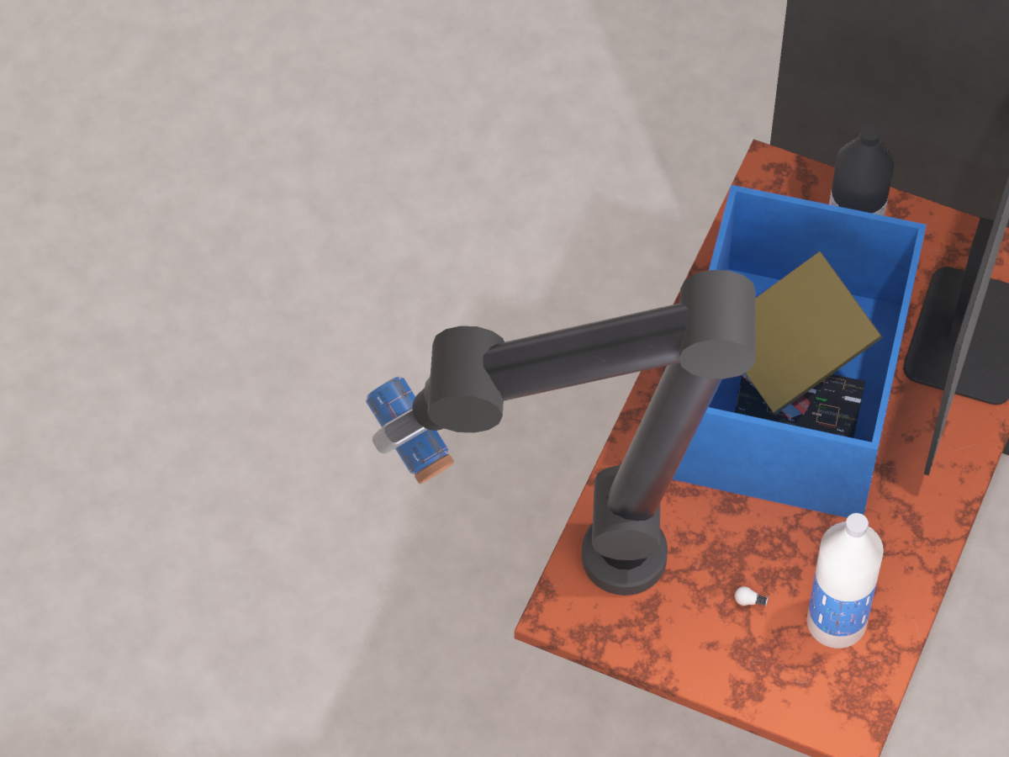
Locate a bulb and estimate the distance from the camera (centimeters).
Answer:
(749, 597), 407.5 centimeters

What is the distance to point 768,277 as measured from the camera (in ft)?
14.379

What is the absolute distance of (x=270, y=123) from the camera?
5.678 metres

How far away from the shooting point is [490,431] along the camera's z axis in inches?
208.76

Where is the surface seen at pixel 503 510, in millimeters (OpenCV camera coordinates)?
(-2, 248, 5215)

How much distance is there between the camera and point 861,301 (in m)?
4.358

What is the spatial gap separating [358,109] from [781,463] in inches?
74.33

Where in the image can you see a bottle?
(844, 582)

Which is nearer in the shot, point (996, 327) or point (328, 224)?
point (996, 327)

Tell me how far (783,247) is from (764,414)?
27.3 centimetres

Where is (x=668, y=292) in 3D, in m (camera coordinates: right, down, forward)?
(0.322, -0.170, 5.457)

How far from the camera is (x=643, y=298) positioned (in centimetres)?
545.1

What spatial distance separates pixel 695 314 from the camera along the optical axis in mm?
3519

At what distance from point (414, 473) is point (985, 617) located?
1650 millimetres

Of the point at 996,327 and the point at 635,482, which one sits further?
the point at 996,327

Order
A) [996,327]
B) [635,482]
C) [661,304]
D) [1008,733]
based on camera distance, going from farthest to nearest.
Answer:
[661,304] > [1008,733] > [996,327] > [635,482]

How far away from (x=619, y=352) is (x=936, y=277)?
0.996 meters

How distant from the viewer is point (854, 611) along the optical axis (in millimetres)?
3954

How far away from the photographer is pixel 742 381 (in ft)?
13.787
